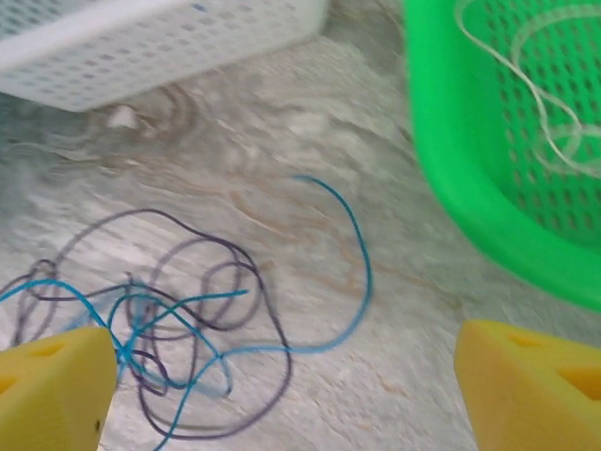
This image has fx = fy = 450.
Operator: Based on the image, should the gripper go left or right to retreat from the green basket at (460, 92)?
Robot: left
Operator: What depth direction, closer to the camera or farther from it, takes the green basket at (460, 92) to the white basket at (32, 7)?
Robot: farther
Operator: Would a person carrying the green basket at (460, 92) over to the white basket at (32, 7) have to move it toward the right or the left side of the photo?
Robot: left
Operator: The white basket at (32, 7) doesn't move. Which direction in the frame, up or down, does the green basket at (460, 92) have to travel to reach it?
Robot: up
